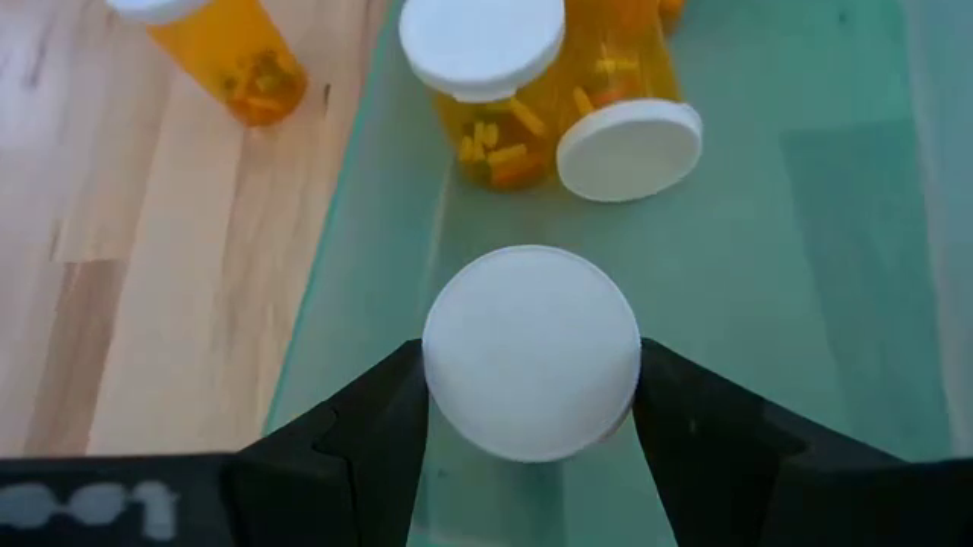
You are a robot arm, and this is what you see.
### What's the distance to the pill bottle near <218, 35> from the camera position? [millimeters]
173 mm

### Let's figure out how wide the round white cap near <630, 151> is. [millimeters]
43 mm

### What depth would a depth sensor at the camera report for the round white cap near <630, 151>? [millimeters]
151 mm

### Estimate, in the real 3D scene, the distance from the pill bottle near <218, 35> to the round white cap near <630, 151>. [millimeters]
149 mm

